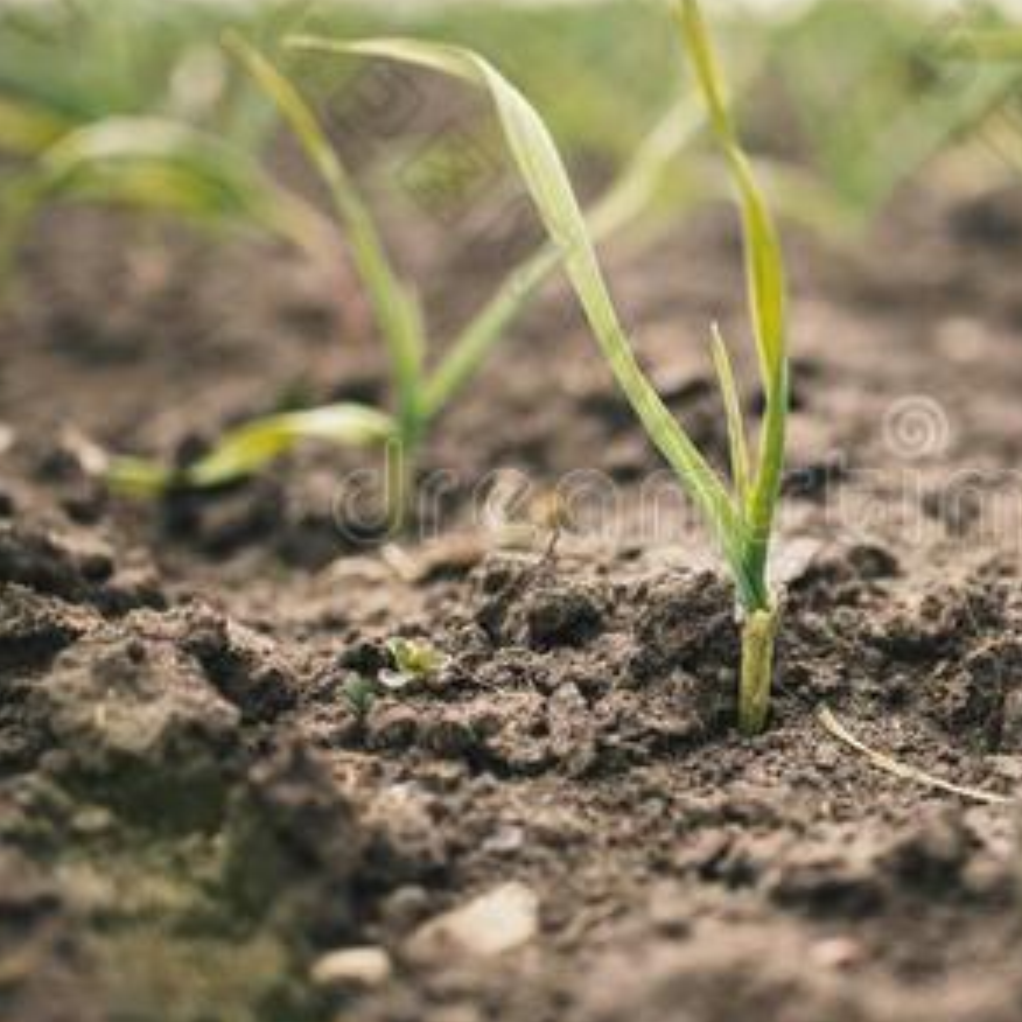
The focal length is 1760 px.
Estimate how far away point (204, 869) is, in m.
0.300
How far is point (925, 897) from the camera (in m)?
0.297
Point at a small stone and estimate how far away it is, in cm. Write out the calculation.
Location: (481, 925)
Edges: (411, 950), (537, 904)
Size in the image = √((537 − 411)² + (950 − 904)²) = 134 px
True size ≈ 2.3 cm
Distance from the camera = focal length × true size ÷ size in the image = 1760 × 2.3 ÷ 134 = 30.2 cm
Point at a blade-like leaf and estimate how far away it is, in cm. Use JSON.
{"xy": [757, 288], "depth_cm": 32.5}
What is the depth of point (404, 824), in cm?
32.3
